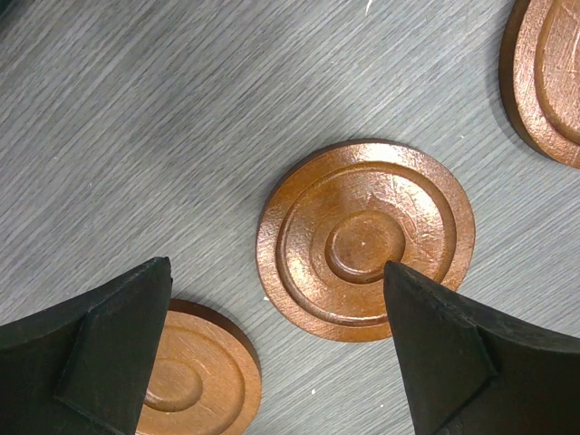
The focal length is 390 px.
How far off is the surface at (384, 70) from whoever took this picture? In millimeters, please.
Depth: 175 millimeters.
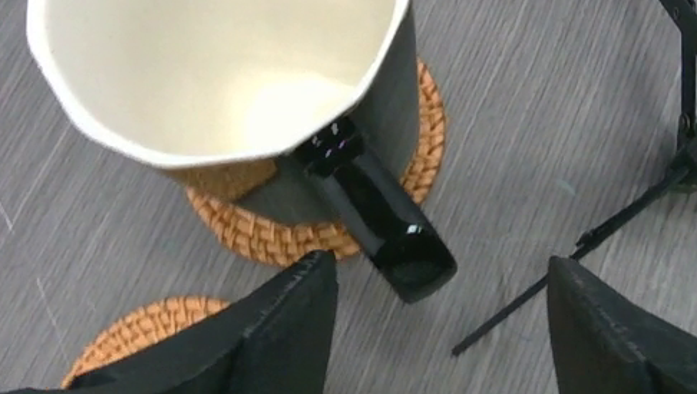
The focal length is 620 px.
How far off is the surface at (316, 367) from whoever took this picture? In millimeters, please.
Depth: 135 millimeters.
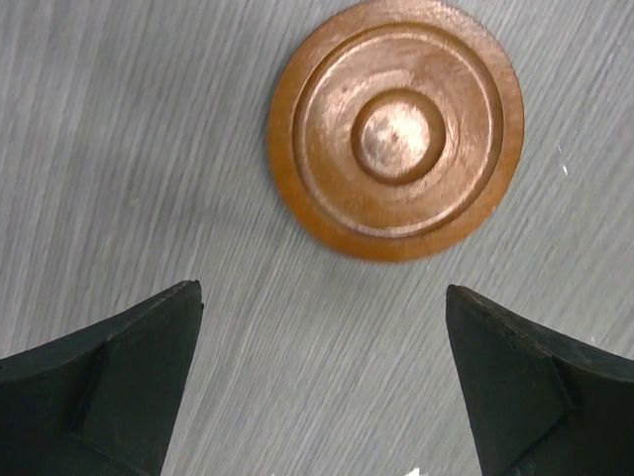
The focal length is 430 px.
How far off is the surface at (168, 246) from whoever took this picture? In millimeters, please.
Depth: 196 millimeters.
